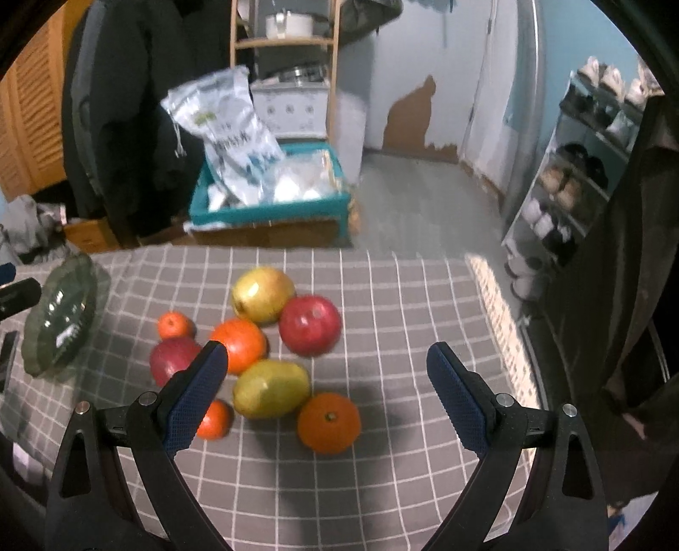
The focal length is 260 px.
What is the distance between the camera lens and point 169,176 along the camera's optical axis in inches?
23.04

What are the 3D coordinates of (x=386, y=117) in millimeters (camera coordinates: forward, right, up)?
(1380, 360, 968)

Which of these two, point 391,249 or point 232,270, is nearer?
point 232,270

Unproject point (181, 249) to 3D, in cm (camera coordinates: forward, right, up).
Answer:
(37.4, -23.7, 4.0)

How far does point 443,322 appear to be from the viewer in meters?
0.332

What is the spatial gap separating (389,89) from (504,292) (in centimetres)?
126.6

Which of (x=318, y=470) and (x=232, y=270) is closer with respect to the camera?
(x=318, y=470)

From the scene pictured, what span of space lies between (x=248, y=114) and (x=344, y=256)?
0.464 meters

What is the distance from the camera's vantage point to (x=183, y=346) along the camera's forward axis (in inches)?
9.17

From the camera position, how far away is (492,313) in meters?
0.320

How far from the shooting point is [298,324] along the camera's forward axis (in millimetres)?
271

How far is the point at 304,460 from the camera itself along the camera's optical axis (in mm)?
220

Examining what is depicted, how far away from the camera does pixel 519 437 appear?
4.9 centimetres

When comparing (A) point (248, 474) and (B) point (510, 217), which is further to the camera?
(B) point (510, 217)

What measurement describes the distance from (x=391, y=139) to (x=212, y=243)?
140.2 cm

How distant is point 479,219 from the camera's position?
1.154 meters

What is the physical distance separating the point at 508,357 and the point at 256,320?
12.87 inches

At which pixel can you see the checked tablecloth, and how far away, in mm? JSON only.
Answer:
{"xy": [382, 487], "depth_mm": 199}
